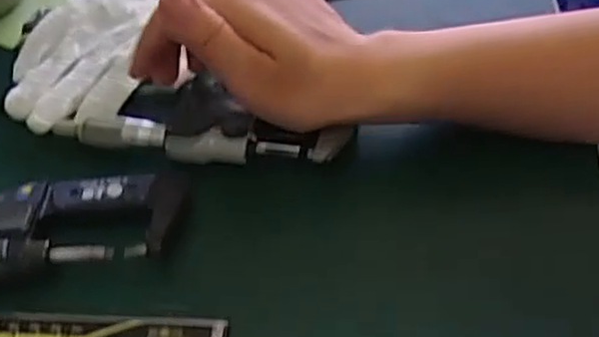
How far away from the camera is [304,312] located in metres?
0.374

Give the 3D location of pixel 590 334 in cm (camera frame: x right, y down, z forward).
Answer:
(13.4, 7.7, 35.8)

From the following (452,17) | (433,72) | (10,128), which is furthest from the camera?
(452,17)

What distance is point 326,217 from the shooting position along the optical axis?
1.247ft

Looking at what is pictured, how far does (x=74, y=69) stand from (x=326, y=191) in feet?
0.562

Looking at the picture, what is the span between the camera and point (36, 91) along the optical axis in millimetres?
428

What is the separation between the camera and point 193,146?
38.3 centimetres

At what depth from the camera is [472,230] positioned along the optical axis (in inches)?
14.80

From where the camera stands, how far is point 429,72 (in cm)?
36.3

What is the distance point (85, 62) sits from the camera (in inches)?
17.50

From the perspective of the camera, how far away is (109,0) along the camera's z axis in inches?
18.57

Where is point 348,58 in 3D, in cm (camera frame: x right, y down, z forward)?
(2.3, -5.1, 35.7)

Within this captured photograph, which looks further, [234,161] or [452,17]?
[452,17]

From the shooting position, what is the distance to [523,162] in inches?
14.84

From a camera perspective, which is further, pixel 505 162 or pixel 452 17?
pixel 452 17

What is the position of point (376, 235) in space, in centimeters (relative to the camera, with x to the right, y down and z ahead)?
(3.8, 3.3, 37.9)

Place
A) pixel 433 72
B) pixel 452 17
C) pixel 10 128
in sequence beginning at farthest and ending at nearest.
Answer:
pixel 452 17 → pixel 10 128 → pixel 433 72

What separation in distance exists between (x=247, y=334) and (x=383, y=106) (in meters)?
0.128

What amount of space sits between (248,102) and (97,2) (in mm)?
171

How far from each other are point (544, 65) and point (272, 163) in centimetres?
13.6

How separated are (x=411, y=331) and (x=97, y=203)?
16.6 cm
